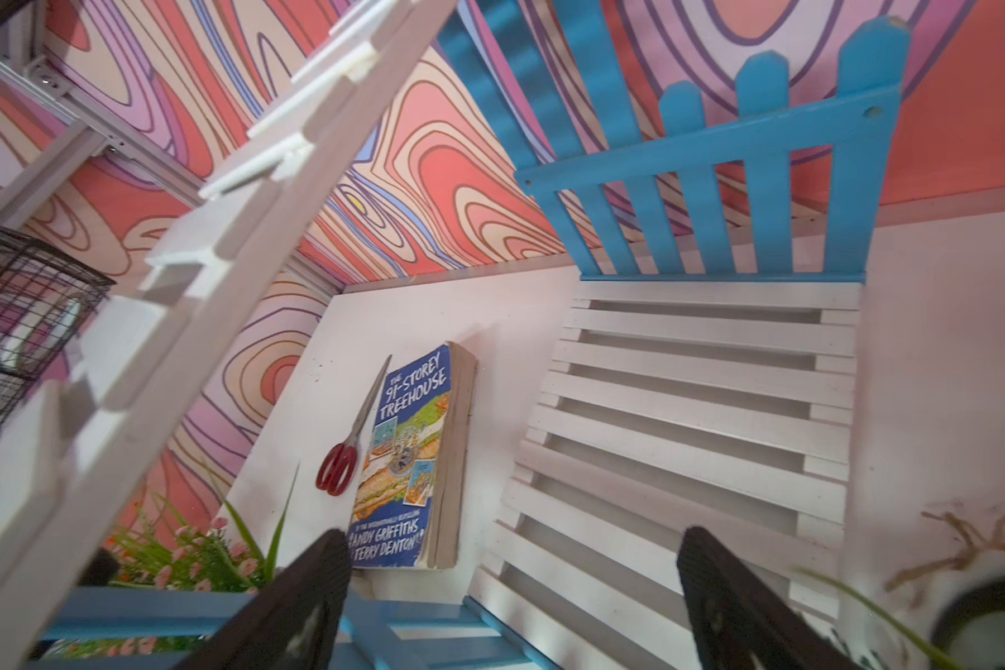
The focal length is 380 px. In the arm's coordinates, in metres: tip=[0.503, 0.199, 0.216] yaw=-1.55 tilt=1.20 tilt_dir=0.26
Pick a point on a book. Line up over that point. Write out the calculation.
Book: at (407, 506)
Going straight down, the gripper lands at: (686, 611)
Error right in the image ≈ -0.220 m
Error up in the image ≈ 0.079 m
Image right, in the arm's axes = (cos(yaw), sin(yaw)) = (cos(-1.55), sin(-1.55)) = (0.021, -1.000)
Image up, in the arm's axes = (-sin(yaw), cos(yaw)) = (1.000, 0.021)
Move = error right × image right + error up × image up = -0.220 × (0.021, -1.000) + 0.079 × (1.000, 0.021) = (0.074, 0.222) m
New position = tip + move = (0.503, 0.199) + (0.074, 0.222) = (0.577, 0.421) m
Length of the move = √(0.074² + 0.222²) = 0.234 m
Lined up to begin with (within 0.02 m)? 0.234 ≥ 0.02, so no
